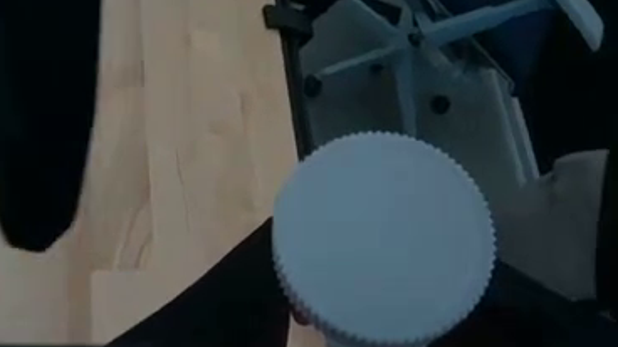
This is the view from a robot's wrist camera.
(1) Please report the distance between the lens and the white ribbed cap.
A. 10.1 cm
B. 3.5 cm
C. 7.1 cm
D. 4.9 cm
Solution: C.
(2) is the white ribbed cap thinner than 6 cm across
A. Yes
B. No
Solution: A.
